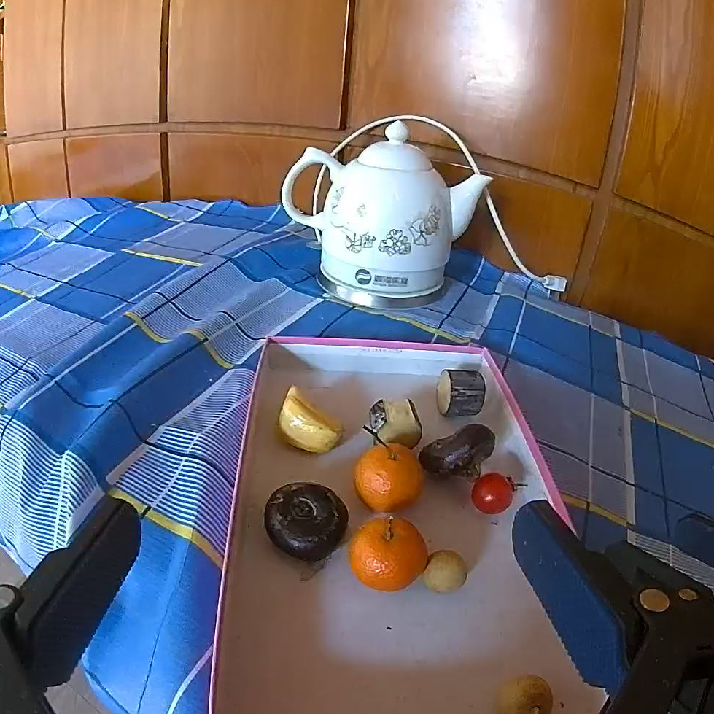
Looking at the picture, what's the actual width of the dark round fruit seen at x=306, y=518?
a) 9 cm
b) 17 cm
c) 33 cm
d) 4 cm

d

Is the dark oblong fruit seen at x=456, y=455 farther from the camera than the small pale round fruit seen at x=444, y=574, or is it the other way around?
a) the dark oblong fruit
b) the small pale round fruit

a

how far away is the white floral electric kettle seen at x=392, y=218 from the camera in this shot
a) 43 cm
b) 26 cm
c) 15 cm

a

